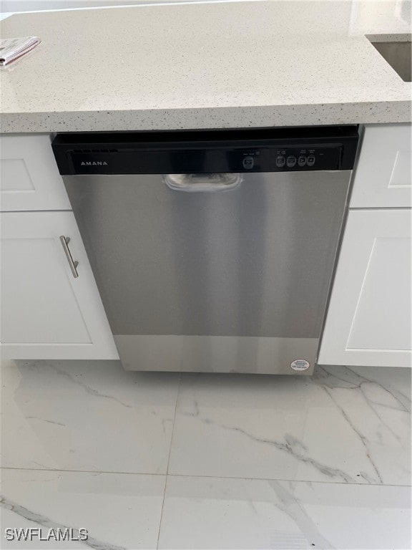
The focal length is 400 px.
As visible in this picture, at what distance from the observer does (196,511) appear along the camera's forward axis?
1087mm

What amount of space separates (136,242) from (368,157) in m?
0.55

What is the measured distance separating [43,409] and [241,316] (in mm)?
762

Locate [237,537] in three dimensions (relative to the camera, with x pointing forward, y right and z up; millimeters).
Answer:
(1035, 80, -674)

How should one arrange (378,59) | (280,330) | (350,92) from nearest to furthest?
(350,92)
(378,59)
(280,330)

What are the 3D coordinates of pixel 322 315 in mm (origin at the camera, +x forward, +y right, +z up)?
(1089, 314, -109)

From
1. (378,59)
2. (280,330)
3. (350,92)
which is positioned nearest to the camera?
(350,92)

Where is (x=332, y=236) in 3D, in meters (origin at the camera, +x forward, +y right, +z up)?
(0.93, 0.29, 0.09)

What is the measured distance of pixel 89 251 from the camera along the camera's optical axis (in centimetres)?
101

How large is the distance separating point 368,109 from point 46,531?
127cm

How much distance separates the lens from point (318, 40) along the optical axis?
3.54ft

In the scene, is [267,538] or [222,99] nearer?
[222,99]

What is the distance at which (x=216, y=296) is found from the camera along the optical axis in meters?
1.06

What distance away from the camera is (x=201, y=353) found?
4.03 feet

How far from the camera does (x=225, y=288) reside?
104 cm

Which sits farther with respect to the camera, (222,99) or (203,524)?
(203,524)

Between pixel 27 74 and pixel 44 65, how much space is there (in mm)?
73

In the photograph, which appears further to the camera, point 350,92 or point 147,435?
point 147,435

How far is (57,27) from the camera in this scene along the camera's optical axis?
1.34 meters

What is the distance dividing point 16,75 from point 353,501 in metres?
1.39

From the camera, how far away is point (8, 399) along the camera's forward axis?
1383 millimetres

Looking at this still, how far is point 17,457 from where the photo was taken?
1.23 meters

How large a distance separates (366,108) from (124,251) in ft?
2.01
